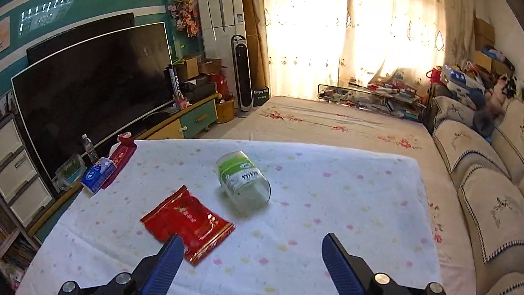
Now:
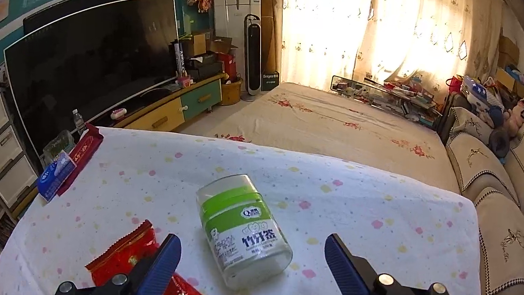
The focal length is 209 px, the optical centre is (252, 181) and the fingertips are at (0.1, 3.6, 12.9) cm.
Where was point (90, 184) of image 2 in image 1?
[132, 176]
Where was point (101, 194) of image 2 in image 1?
[143, 181]
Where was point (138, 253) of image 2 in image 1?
[180, 204]
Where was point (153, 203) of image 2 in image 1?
[185, 180]
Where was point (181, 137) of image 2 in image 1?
[197, 140]
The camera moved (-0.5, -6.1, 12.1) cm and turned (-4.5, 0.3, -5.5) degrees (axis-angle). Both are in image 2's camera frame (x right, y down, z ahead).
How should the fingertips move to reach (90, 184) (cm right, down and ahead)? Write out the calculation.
In image 1: (132, 176)
Lens distortion: too large to triangulate
Estimated depth ≈ 22.1 cm
Right of the camera ≈ -22.0 cm
Down from the camera ≈ 0.3 cm
Offset = (right, down, depth) - fingertips = (-22.0, 0.3, 22.1) - (0.1, 3.6, 12.9) = (-22.1, -3.3, 9.2) cm
Between the fingers? no
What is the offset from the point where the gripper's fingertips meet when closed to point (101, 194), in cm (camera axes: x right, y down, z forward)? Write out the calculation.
In image 1: (143, 181)
Lens distortion: too large to triangulate
Estimated depth ≈ 20.8 cm
Right of the camera ≈ -18.5 cm
Down from the camera ≈ 1.6 cm
Offset = (right, down, depth) - fingertips = (-18.5, 1.6, 20.8) - (0.1, 3.6, 12.9) = (-18.6, -2.0, 7.9) cm
Between the fingers? no
